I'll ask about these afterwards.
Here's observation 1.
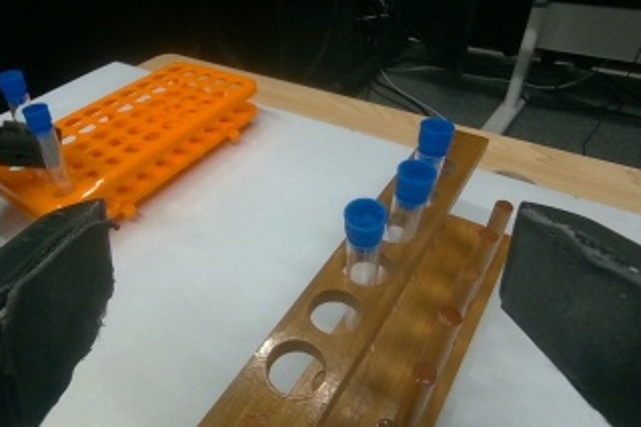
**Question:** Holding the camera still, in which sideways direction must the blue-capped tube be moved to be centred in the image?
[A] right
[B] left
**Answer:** B

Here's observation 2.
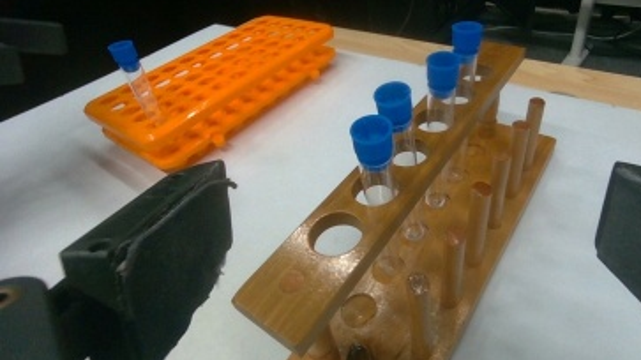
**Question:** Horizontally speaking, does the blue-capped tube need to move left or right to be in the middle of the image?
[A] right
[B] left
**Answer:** A

